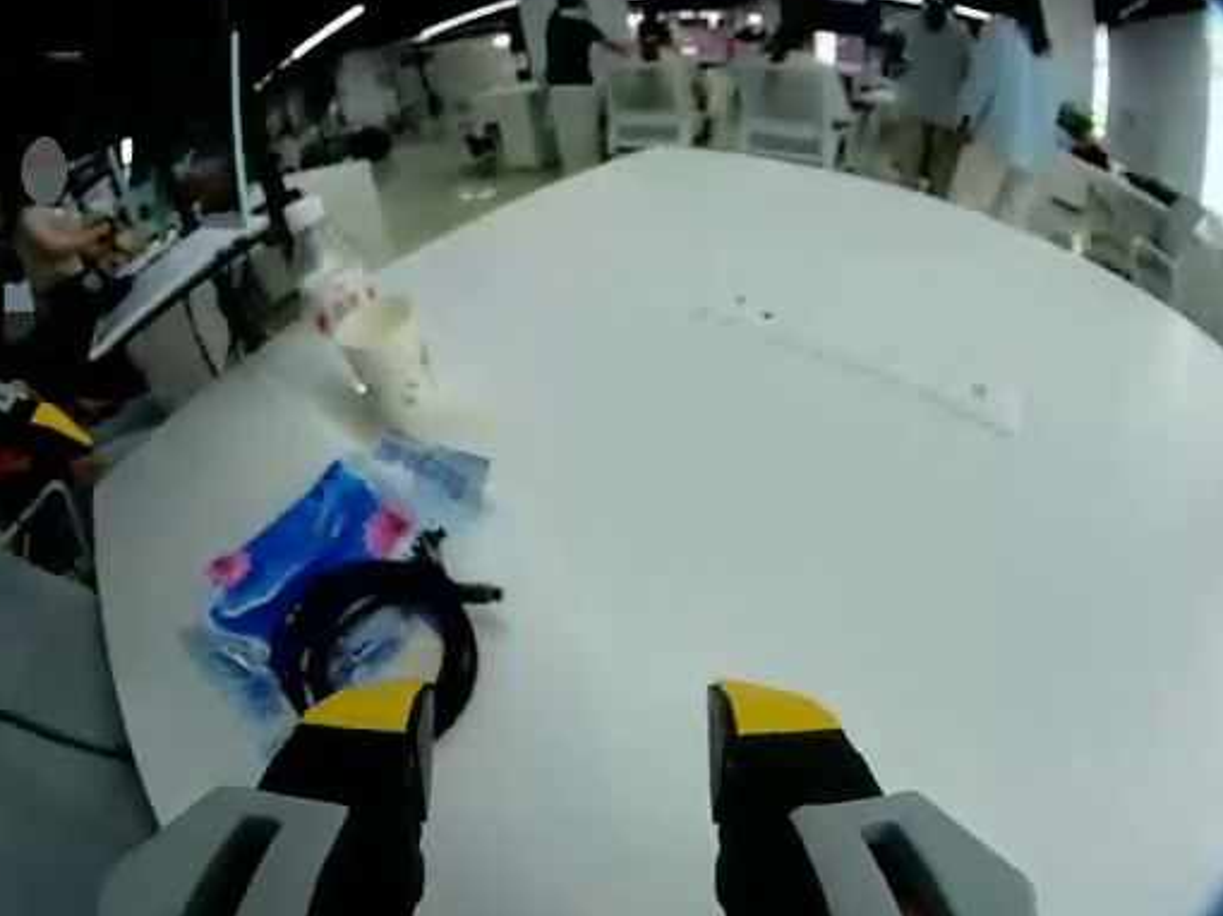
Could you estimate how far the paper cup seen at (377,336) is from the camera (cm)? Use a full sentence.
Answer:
The camera sees the paper cup seen at (377,336) at a depth of 34.5 centimetres.
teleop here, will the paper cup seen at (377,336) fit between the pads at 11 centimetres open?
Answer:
yep
